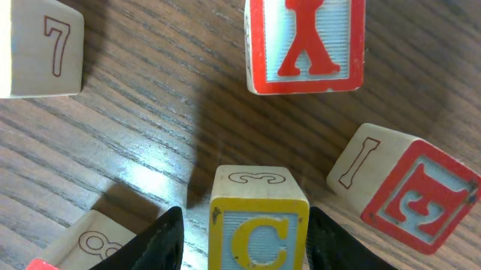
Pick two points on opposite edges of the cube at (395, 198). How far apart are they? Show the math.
Physical span ≈ 3.0 cm
Edge pixels: (377, 228), (430, 144)
Span in the image = sqrt((430 - 377)^2 + (228 - 144)^2) = 99 px
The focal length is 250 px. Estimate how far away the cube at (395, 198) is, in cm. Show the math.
Depth = focal length * physical span / span in the image = 250 * 3.0 / 99 = 7.6 cm
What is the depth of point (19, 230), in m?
0.104
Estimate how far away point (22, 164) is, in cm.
9.8
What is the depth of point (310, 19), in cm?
6.2
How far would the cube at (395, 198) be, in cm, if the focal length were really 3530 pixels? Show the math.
Depth = focal length * physical span / span in the image = 3530 * 3.0 / 99 = 107.0 cm
